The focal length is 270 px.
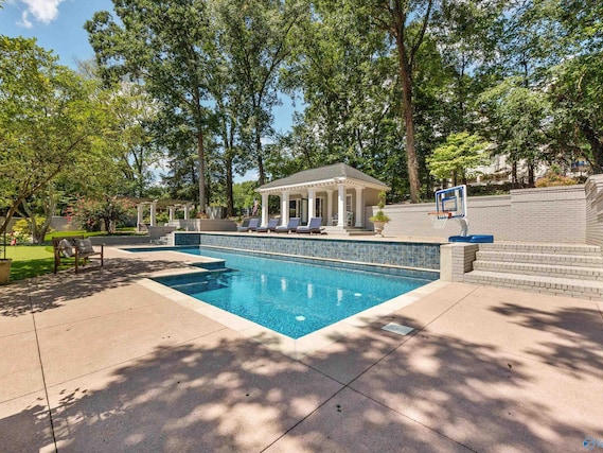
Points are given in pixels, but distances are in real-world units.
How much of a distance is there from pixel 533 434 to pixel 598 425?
0.53 metres

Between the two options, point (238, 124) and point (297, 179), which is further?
point (238, 124)

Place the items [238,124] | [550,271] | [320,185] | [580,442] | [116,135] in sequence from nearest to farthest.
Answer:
1. [580,442]
2. [550,271]
3. [116,135]
4. [320,185]
5. [238,124]

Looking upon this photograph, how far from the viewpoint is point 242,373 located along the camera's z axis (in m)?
2.54

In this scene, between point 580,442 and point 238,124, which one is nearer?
point 580,442

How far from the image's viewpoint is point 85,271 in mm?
7619

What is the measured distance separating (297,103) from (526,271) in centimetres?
2646

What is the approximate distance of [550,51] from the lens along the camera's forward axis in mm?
17421

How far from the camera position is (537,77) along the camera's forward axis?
17.9 meters

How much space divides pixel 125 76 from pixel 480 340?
30170 millimetres

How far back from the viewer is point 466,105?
2157cm

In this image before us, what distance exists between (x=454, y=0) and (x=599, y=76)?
901 centimetres

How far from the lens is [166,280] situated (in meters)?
7.07

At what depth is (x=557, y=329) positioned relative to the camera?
377 centimetres

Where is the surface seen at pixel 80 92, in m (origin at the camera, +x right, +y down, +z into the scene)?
(-6.52, -3.92, 7.55)

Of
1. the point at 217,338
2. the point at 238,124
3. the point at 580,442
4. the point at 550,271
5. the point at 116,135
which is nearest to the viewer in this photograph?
the point at 580,442

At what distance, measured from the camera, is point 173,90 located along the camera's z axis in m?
21.5

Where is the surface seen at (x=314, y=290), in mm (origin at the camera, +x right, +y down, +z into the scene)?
(335, 1800, 7632)

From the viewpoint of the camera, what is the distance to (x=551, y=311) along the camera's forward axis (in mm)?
4486

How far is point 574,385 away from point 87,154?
10720mm

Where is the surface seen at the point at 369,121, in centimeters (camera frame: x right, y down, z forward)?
(591, -927, 2417)

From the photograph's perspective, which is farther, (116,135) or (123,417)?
(116,135)

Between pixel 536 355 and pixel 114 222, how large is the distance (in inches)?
909
